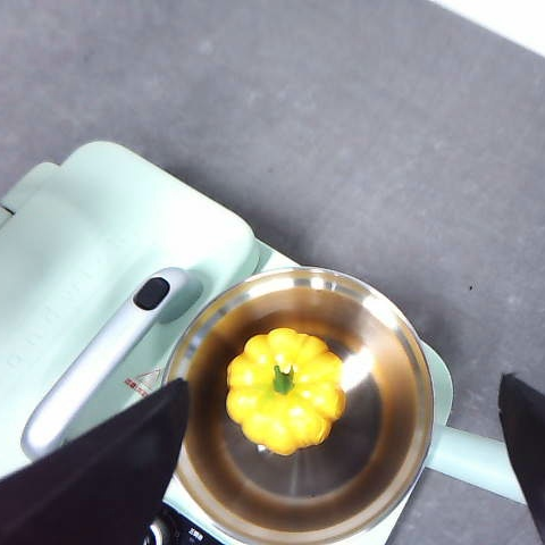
### Please say distance from gripper finger tip until the yellow pumpkin at (285, 387).
(1) 20.7 centimetres (2) 10.9 centimetres
(1) 20.7 centimetres

### Please say distance from gripper finger tip until the mint-green small steamer at (118, 227).
(1) 48.4 centimetres (2) 19.4 centimetres (3) 30.6 centimetres
(3) 30.6 centimetres

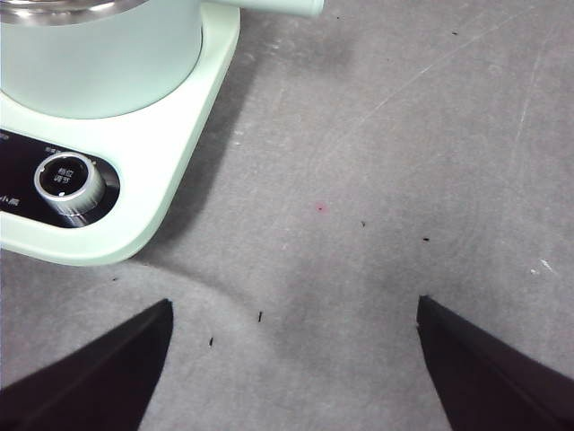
### Please say distance from gripper finger tip until the steamer at (99, 62).
(1) 19.5 centimetres (2) 59.3 centimetres (3) 34.0 centimetres
(1) 19.5 centimetres

